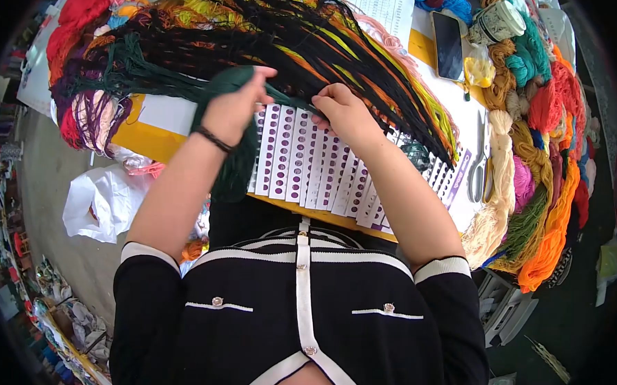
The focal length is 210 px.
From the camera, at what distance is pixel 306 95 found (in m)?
0.333

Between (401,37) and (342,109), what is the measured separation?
26.4 cm

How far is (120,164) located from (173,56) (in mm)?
726

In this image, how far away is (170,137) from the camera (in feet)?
1.139

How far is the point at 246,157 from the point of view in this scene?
0.330 meters

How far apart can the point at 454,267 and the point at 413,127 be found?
251 mm

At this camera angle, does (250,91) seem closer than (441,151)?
Yes

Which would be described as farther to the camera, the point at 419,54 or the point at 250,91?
the point at 419,54

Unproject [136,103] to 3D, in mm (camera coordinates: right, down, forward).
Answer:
(-375, -195, 325)

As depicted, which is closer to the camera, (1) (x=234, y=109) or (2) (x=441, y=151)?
(1) (x=234, y=109)

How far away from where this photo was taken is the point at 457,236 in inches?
10.02

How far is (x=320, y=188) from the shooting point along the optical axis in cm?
36.8

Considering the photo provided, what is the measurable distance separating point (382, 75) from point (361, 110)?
114 millimetres

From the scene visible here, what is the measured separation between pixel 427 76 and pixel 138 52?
0.626 m

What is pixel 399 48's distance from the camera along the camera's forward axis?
32.9cm

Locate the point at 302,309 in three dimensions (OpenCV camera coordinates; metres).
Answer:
(-0.006, 0.124, 0.203)

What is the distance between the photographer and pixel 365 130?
0.883ft

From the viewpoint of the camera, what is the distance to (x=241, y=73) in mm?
254

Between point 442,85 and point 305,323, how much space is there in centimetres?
49.7

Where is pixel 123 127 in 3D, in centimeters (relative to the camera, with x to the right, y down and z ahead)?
(-41.6, -14.6, 32.9)

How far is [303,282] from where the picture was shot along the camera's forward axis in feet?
0.738
